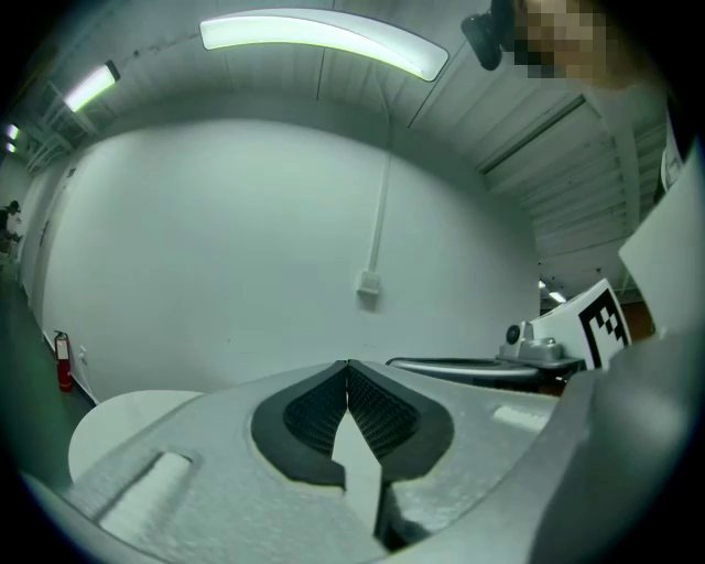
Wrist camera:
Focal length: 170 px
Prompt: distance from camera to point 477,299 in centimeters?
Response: 91.2 centimetres or so.

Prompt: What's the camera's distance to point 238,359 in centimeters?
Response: Roughly 55.2 centimetres from the viewpoint.

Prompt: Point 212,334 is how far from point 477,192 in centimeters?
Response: The distance is about 193.2 centimetres.

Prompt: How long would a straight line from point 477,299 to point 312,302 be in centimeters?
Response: My estimate is 98.8 centimetres.

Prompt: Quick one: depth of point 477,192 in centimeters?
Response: Around 108.8 centimetres.

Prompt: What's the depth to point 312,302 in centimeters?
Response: Somewhere near 66.0 centimetres.

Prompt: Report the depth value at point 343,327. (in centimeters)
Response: Its depth is about 67.7 centimetres.

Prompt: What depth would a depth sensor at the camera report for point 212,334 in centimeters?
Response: Roughly 53.6 centimetres.

